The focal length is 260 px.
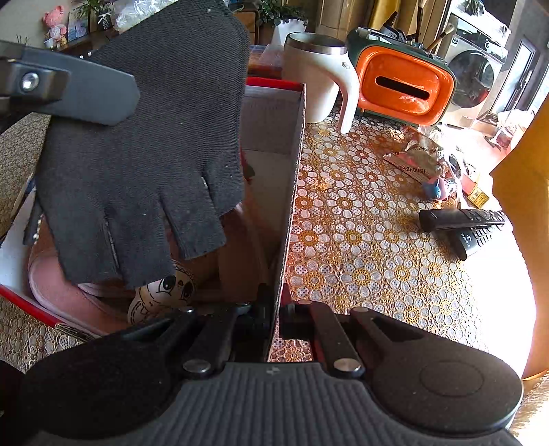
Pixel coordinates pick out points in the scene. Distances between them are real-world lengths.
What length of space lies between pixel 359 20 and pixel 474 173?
1367 mm

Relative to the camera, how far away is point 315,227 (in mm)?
267

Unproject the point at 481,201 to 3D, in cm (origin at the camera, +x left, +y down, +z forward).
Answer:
(-32.0, -4.3, 29.5)

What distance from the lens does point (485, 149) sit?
1.414m

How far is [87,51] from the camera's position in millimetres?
1107

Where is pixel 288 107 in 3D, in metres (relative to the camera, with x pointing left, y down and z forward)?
(-0.016, -0.134, 0.261)

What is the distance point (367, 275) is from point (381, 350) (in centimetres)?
19.1

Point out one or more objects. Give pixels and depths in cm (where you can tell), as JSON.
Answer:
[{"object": "pink cloth", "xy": [58, 292]}, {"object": "glove", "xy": [144, 154]}, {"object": "snack wrapper", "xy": [415, 158], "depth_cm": 31.6}, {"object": "open white cardboard box", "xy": [271, 117], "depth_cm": 27.4}]

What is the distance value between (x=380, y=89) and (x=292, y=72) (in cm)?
14.9

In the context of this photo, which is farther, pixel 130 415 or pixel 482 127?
pixel 482 127

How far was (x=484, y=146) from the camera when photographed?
56.56 inches

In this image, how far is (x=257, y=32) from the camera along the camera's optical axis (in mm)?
1205

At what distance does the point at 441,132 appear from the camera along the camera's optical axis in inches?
13.87

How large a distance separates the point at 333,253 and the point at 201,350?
20.7cm

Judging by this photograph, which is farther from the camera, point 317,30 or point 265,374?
point 317,30

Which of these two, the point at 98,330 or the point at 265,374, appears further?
the point at 98,330

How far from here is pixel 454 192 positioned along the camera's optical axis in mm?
292

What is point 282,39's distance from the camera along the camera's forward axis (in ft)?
4.086
